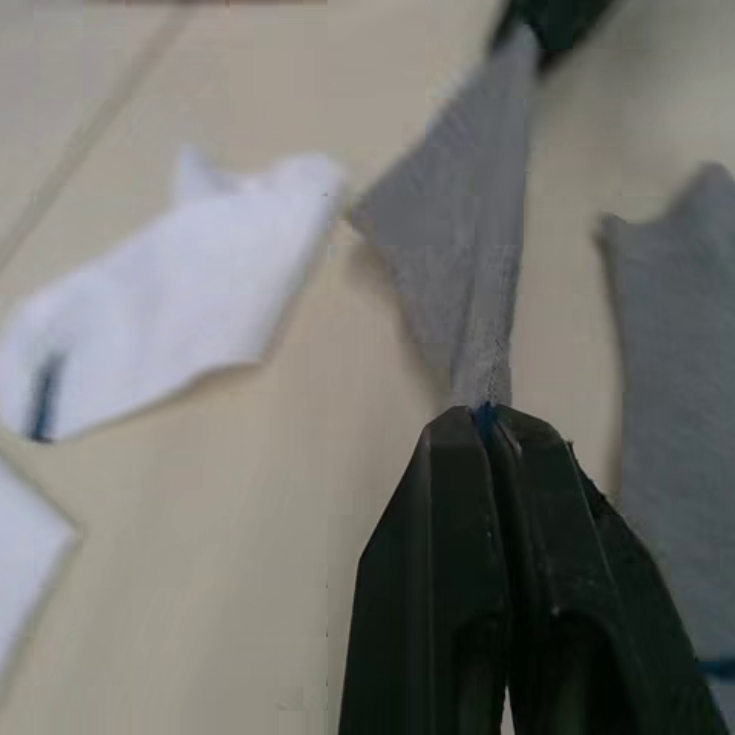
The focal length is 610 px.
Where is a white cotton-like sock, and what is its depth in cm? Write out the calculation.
Position in the image: (186, 302)
Edge pixels: (30, 437), (323, 155)
Span in the image = √((323 − 30)² + (437 − 155)²) = 407 px
Actual span ≈ 16.0 cm
Depth = focal length × actual span / span in the image = 610 × 16.0 / 407 = 24.0 cm
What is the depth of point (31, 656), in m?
0.176
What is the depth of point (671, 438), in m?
0.184
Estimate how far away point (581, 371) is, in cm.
20.3
